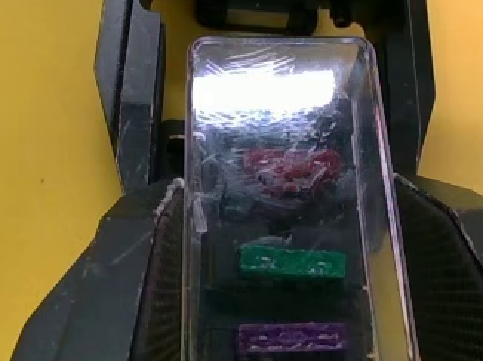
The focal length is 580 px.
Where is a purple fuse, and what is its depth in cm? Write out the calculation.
Pixel: (311, 336)
Opposite edges: (237, 342), (345, 338)
Size in the image = √((345 − 237)² + (342 − 338)²) = 108 px
Real size ≈ 1.9 cm
Depth = focal length × real size ÷ size in the image = 580 × 1.9 ÷ 108 = 10.2 cm
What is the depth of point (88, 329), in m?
0.062
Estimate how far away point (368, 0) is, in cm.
16.1
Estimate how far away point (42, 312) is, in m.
0.064
